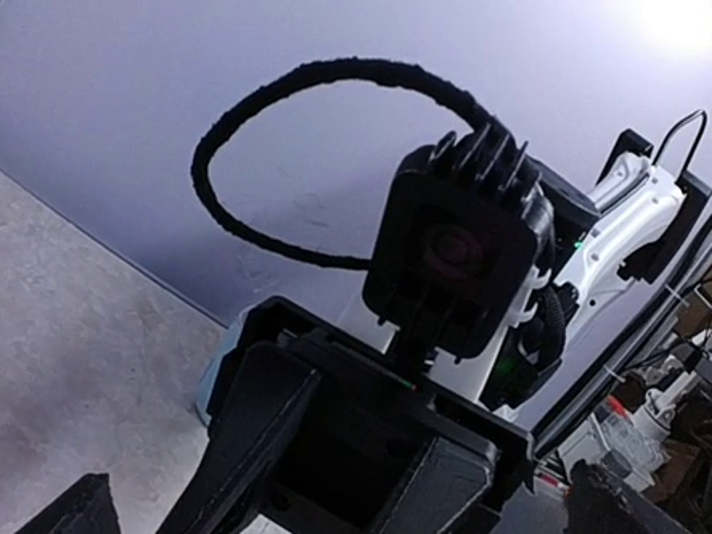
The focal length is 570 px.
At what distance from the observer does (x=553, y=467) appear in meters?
0.902

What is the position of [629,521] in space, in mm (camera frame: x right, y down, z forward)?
(42, 40, 74)

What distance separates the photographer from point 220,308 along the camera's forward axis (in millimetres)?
756

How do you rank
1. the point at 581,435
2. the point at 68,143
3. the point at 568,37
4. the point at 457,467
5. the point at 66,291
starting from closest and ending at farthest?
the point at 457,467
the point at 66,291
the point at 568,37
the point at 68,143
the point at 581,435

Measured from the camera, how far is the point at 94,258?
61.4cm

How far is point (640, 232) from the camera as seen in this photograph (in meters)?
0.373

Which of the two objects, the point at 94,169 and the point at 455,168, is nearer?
the point at 455,168

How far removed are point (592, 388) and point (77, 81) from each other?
2.750 feet

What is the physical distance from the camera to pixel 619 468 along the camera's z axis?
0.779 m

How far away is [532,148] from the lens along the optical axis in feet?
2.199

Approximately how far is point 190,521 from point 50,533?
47 millimetres

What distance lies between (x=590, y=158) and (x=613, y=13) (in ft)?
0.613

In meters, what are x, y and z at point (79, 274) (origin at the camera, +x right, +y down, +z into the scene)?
(-0.300, 0.011, 0.568)

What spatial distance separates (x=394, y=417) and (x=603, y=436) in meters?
0.850

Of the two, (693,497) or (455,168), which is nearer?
(455,168)

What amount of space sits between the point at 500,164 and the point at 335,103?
0.573m

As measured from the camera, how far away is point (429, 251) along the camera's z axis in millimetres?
125

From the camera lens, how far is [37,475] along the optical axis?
347mm

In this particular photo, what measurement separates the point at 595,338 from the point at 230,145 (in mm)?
574

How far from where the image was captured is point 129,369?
0.506 meters

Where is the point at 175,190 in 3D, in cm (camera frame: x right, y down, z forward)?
(-23.2, -9.7, 70.1)

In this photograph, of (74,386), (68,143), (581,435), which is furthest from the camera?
(581,435)
